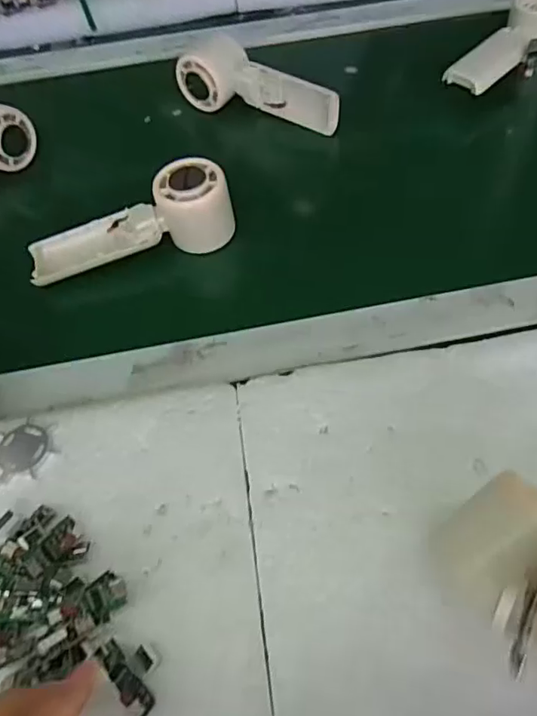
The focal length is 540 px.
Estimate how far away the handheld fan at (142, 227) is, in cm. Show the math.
Edges: (28, 246), (231, 205)
True span ≈ 16.9 cm
Span in pixels = sqrt((231 - 28)^2 + (246 - 205)^2) = 207 px
Distance from the camera = focal length * true span / span in pixels = 540 * 16.9 / 207 = 44.1 cm
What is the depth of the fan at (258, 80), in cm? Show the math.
Edges: (175, 66), (339, 99)
True span ≈ 16.7 cm
Span in pixels = sqrt((339 - 175)^2 + (99 - 66)^2) = 167 px
Distance from the camera = focal length * true span / span in pixels = 540 * 16.7 / 167 = 54.0 cm
